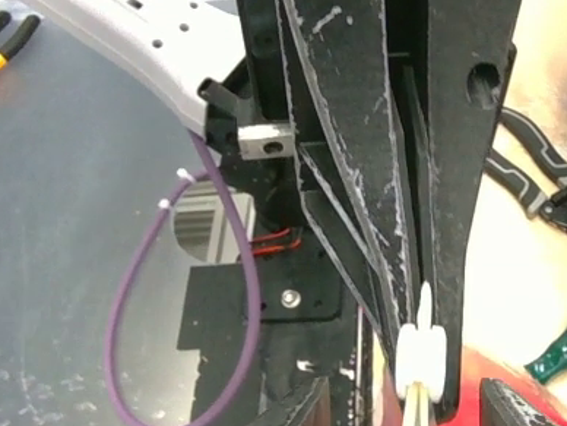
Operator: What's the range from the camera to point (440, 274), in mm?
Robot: 139 mm or so.
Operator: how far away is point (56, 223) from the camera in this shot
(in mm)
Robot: Roughly 564 mm.
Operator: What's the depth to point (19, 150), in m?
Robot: 0.625 m from the camera.
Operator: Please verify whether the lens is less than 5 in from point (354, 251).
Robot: no
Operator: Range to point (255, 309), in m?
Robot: 0.455 m.
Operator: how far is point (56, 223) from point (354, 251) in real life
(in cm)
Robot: My estimate is 43.8 cm.
